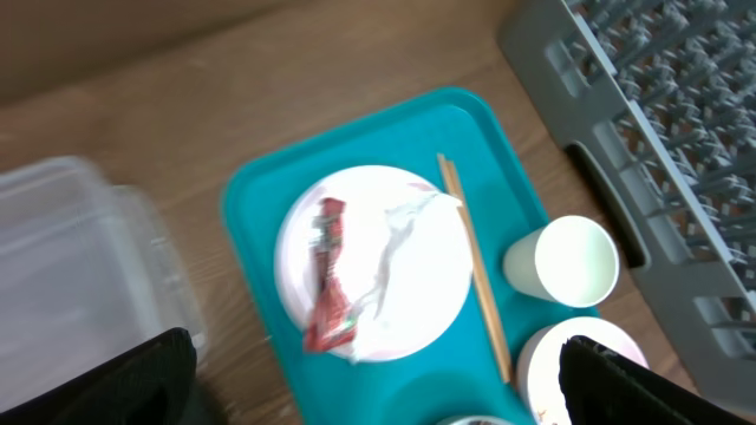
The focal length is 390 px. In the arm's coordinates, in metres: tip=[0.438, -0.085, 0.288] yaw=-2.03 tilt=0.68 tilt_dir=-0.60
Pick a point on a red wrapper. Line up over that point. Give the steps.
Red wrapper: at (332, 329)
Where the gripper would land: (345, 311)
Gap right in the image ≈ -0.011 m
Gap up in the image ≈ -0.016 m
Image right, in the arm's axes = (cos(yaw), sin(yaw)) = (cos(-2.03), sin(-2.03)) = (-0.443, -0.896)
Image up, in the arm's axes = (-sin(yaw), cos(yaw)) = (0.896, -0.443)
Move = gap right * image right + gap up * image up = -0.011 * (-0.443, -0.896) + (-0.016) * (0.896, -0.443) = (-0.009, 0.017) m
Goal = tip + move = (0.438, -0.085) + (-0.009, 0.017) = (0.429, -0.068) m
Length of the move = sqrt((-0.009)^2 + 0.017^2) = 0.019 m
Lined up already (within 0.02 m)? 0.019 < 0.02, so yes
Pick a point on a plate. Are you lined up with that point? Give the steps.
Plate: at (373, 188)
Where the gripper would land: (345, 311)
Gap right in the image ≈ 0.026 m
Gap up in the image ≈ 0.122 m
Image right, in the arm's axes = (cos(yaw), sin(yaw)) = (cos(-2.03), sin(-2.03)) = (-0.443, -0.896)
Image up, in the arm's axes = (-sin(yaw), cos(yaw)) = (0.896, -0.443)
Move = gap right * image right + gap up * image up = 0.026 * (-0.443, -0.896) + 0.122 * (0.896, -0.443) = (0.098, -0.077) m
Goal = tip + move = (0.438, -0.085) + (0.098, -0.077) = (0.536, -0.162) m
Length of the move = sqrt(0.098^2 + (-0.077)^2) = 0.125 m
Lined up (within 0.02 m)? 0.125 >= 0.02, so no
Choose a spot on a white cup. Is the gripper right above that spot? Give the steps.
White cup: at (562, 260)
Where the gripper would land: (345, 311)
Gap right in the image ≈ 0.185 m
Gap up in the image ≈ 0.045 m
Image right, in the arm's axes = (cos(yaw), sin(yaw)) = (cos(-2.03), sin(-2.03)) = (-0.443, -0.896)
Image up, in the arm's axes = (-sin(yaw), cos(yaw)) = (0.896, -0.443)
Move = gap right * image right + gap up * image up = 0.185 * (-0.443, -0.896) + 0.045 * (0.896, -0.443) = (-0.042, -0.186) m
Goal = tip + move = (0.438, -0.085) + (-0.042, -0.186) = (0.396, -0.271) m
Length of the move = sqrt((-0.042)^2 + (-0.186)^2) = 0.191 m
Lined up (within 0.02 m)? 0.191 >= 0.02, so no
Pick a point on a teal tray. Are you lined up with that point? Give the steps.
Teal tray: at (421, 388)
Where the gripper would land: (345, 311)
Gap right in the image ≈ 0.075 m
Gap up in the image ≈ -0.075 m
Image right, in the arm's axes = (cos(yaw), sin(yaw)) = (cos(-2.03), sin(-2.03)) = (-0.443, -0.896)
Image up, in the arm's axes = (-sin(yaw), cos(yaw)) = (0.896, -0.443)
Move = gap right * image right + gap up * image up = 0.075 * (-0.443, -0.896) + (-0.075) * (0.896, -0.443) = (-0.100, -0.034) m
Goal = tip + move = (0.438, -0.085) + (-0.100, -0.034) = (0.338, -0.119) m
Length of the move = sqrt((-0.100)^2 + (-0.034)^2) = 0.106 m
Lined up (within 0.02 m)? 0.106 >= 0.02, so no
